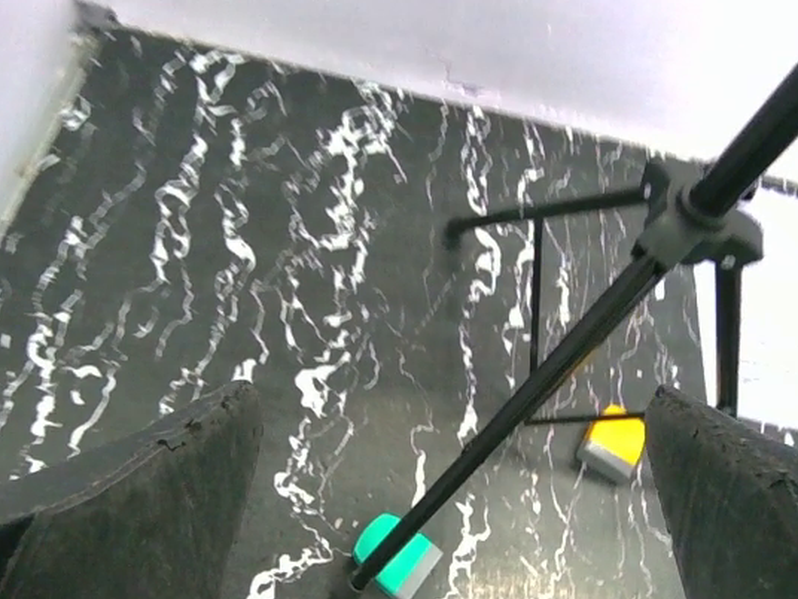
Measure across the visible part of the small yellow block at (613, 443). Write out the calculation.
Real span ~ 4.7 cm
Endpoints: (602, 473), (623, 419)
Apparent span = sqrt((623 - 602)**2 + (473 - 419)**2) = 58 px
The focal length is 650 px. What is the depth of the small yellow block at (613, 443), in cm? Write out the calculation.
Depth = focal length * real span / apparent span = 650 * 4.7 / 58 = 52.7 cm
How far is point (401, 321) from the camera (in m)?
0.548
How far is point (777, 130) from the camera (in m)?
0.248
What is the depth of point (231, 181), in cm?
57.3
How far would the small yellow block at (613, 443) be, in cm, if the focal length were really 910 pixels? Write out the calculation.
Depth = focal length * real span / apparent span = 910 * 4.7 / 58 = 73.7 cm
